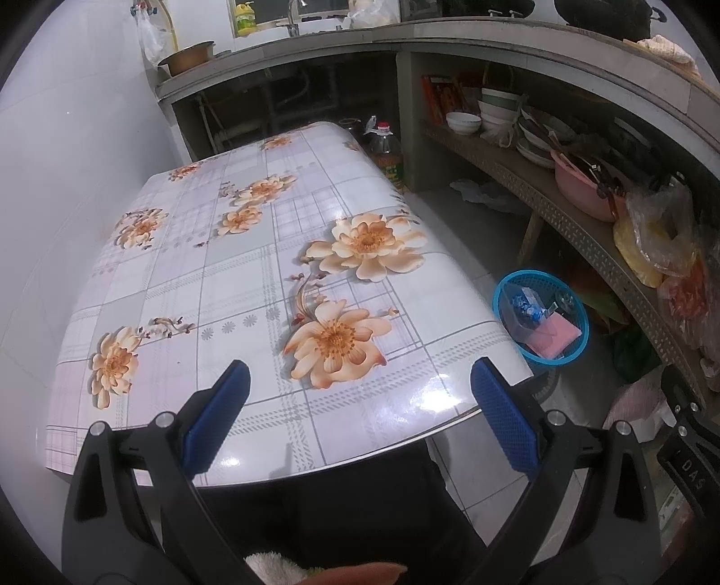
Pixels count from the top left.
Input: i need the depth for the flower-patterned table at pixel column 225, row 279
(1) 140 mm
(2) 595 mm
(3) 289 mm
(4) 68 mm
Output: 3
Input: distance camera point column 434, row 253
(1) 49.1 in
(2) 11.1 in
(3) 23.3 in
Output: 2
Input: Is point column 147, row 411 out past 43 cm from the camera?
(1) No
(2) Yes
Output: 1
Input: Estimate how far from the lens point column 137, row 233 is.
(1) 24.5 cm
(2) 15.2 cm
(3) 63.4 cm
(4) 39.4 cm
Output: 4
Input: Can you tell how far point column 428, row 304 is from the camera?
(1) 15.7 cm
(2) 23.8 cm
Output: 2
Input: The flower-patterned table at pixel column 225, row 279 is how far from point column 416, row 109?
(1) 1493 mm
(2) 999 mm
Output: 2
